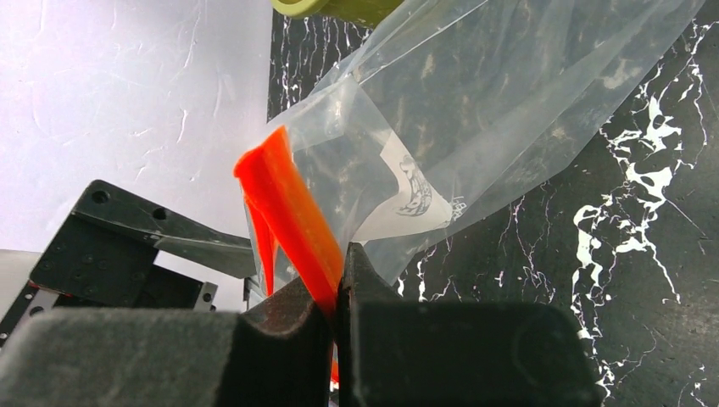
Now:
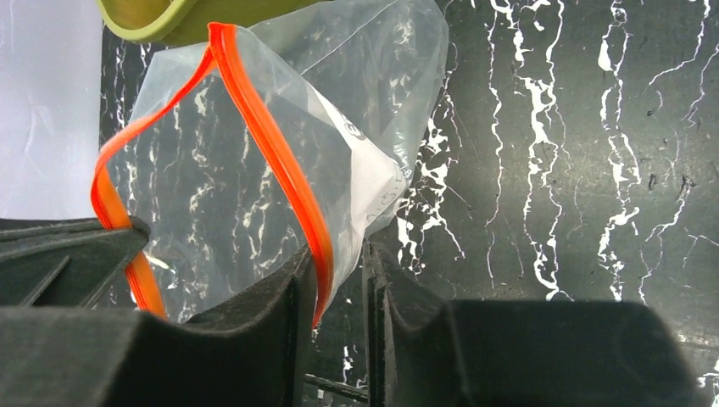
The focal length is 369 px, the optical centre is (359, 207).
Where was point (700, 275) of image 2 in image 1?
out of view
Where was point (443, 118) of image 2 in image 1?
[678, 100]
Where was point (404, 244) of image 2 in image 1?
[584, 265]
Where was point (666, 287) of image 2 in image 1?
out of view
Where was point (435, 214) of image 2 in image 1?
[639, 235]
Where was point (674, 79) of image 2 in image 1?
out of view
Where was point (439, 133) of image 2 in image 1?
[667, 122]
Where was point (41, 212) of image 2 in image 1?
[224, 169]
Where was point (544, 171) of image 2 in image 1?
out of view
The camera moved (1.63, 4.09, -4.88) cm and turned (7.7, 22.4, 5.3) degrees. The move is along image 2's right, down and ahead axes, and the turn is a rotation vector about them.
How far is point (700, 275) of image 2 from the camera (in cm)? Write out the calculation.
Match in image 1: out of view, so can't triangulate
Depth ≈ 28.4 cm
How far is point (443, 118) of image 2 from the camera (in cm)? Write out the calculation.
Match in image 1: (678, 100)
Lens distortion: small
Without the rotation = (678, 100) rotated by (-7.7, -22.4, -5.3) degrees = (471, 151)
Disparity in y = 151 - 118 = 33 px
Pixels from centre = 151 - 207 = -56 px
Depth = (focal length * move down - pixels from centre * move ahead) / disparity = (369 * 4.09 - (-56) * (-4.88)) / 33 = (1509.21 - 273.28) / 33 = 1235.93 / 33 = 37.5 cm
